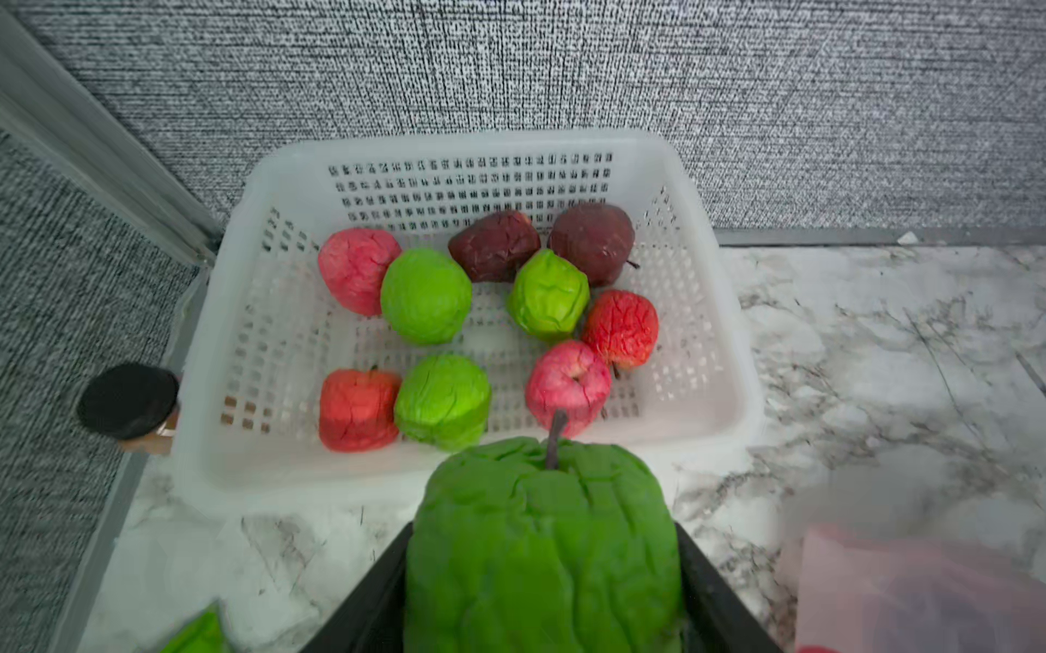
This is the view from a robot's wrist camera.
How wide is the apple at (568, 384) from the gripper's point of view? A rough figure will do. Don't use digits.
Six centimetres
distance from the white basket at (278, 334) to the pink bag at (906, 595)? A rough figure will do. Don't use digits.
Fifty-one centimetres
